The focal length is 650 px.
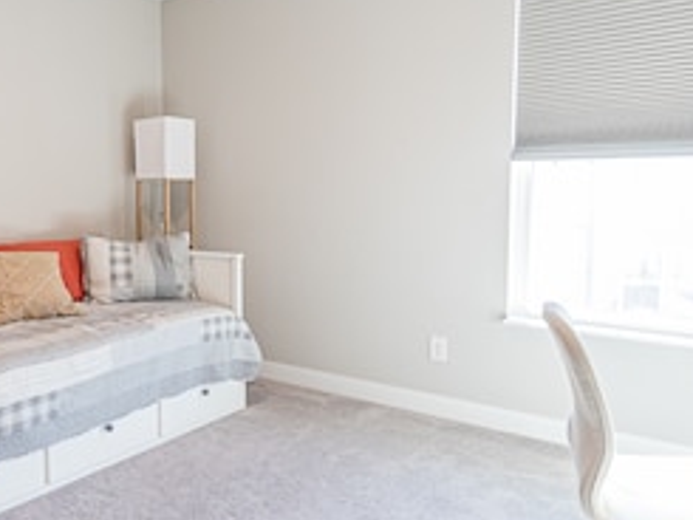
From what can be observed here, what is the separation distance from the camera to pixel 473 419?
135 inches

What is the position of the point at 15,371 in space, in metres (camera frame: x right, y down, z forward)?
(-1.20, 0.41, 2.14)

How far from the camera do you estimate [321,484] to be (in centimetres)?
266

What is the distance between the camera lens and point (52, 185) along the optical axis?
3511 millimetres

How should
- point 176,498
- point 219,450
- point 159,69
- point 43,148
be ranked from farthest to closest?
point 159,69 > point 43,148 > point 219,450 > point 176,498

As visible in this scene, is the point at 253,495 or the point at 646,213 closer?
the point at 253,495

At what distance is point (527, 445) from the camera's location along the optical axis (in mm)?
3227

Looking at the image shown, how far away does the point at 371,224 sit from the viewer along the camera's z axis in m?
3.59

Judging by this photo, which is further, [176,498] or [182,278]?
[182,278]

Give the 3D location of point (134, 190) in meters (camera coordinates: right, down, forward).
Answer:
(-1.43, -0.46, 4.08)

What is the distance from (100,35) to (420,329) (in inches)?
100

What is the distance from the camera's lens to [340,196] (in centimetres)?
367

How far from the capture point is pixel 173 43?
13.5 ft

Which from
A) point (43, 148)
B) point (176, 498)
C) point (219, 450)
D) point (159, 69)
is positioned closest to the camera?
point (176, 498)

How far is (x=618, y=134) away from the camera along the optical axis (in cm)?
303

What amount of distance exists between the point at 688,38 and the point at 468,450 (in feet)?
6.14

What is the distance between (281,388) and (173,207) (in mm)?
1389

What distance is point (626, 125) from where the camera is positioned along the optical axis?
3016 mm

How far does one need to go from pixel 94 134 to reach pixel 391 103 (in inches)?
70.1

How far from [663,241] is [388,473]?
4.82 feet

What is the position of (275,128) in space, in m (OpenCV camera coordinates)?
(-0.47, -0.77, 3.81)

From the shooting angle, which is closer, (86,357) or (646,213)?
(86,357)

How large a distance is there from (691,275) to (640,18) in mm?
1045
